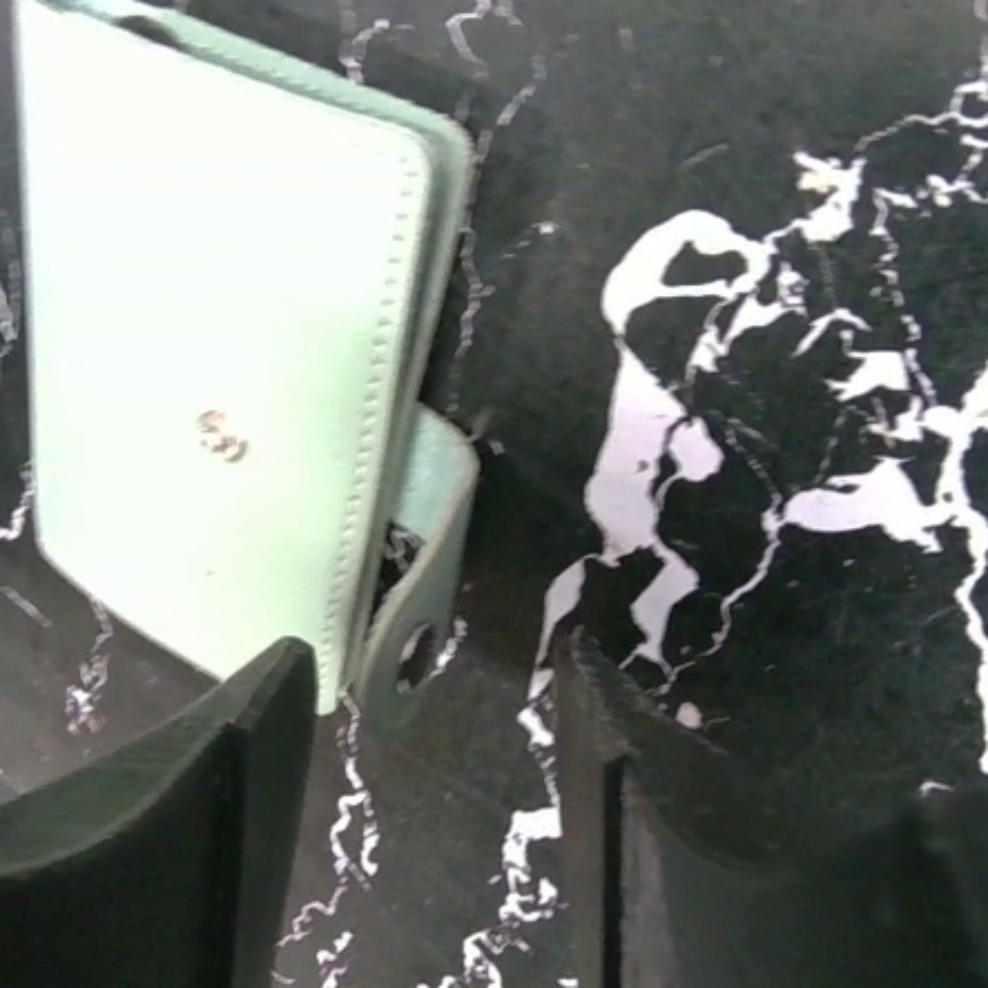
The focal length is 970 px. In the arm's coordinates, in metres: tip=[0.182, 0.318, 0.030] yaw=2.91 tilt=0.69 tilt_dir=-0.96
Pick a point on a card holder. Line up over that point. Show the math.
Card holder: at (244, 188)
Spot straight below the gripper: (484, 613)
Offset right in the image ≈ -0.024 m
Offset up in the image ≈ 0.068 m
Image right, in the arm's axes = (cos(yaw), sin(yaw)) = (cos(2.91), sin(2.91)) = (-0.973, 0.230)
Image up, in the arm's axes = (-sin(yaw), cos(yaw)) = (-0.230, -0.973)
Move = offset right × image right + offset up × image up = -0.024 × (-0.973, 0.230) + 0.068 × (-0.230, -0.973) = (0.008, -0.072) m
New position = tip + move = (0.182, 0.318) + (0.008, -0.072) = (0.190, 0.246) m
Distance to move = √(0.008² + (-0.072)²) = 0.072 m
Lined up already (within 0.02 m)? 0.072 ≥ 0.02, so no
